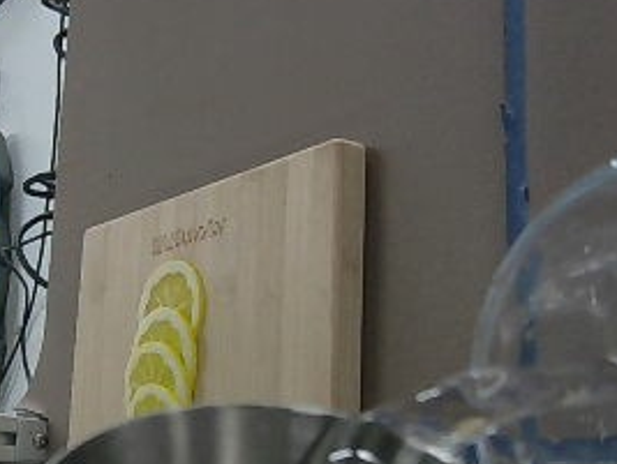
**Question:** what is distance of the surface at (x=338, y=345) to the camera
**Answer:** 46.9 cm

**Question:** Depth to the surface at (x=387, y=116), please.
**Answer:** 49.3 cm

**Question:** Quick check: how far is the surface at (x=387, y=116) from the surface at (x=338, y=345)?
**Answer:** 10.6 cm

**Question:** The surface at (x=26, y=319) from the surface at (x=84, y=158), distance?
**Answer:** 28.2 cm

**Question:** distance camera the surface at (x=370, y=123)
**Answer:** 50.1 cm

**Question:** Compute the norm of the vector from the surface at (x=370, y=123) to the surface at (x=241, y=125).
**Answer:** 10.3 cm

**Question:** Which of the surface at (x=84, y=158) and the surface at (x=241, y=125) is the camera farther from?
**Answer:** the surface at (x=84, y=158)

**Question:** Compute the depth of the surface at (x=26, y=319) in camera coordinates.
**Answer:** 95.0 cm

